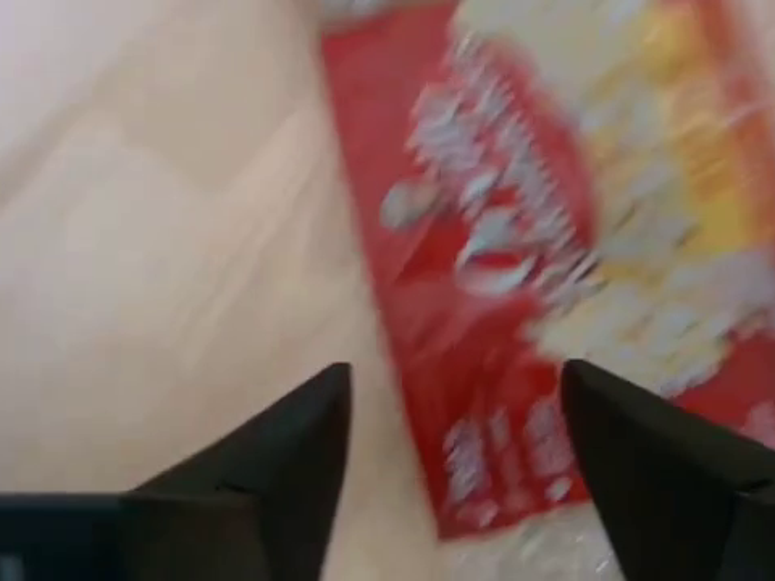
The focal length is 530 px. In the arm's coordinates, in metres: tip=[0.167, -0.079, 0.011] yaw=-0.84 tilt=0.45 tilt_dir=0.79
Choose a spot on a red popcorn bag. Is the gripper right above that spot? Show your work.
Red popcorn bag: at (604, 96)
Going straight down, the gripper lands at: (450, 382)
Error right in the image ≈ 0.039 m
Error up in the image ≈ 0.070 m
Image right, in the arm's axes = (cos(yaw), sin(yaw)) = (cos(-0.84), sin(-0.84)) = (0.667, -0.745)
Image up, in the arm's axes = (-sin(yaw), cos(yaw)) = (0.745, 0.667)
Move = error right × image right + error up × image up = 0.039 × (0.667, -0.745) + 0.070 × (0.745, 0.667) = (0.078, 0.018) m
Target = tip + move = (0.167, -0.079) + (0.078, 0.018) = (0.245, -0.061) m
Length of the move = √(0.078² + 0.018²) = 0.080 m
Lined up (within 0.02 m)? 0.080 ≥ 0.02, so no
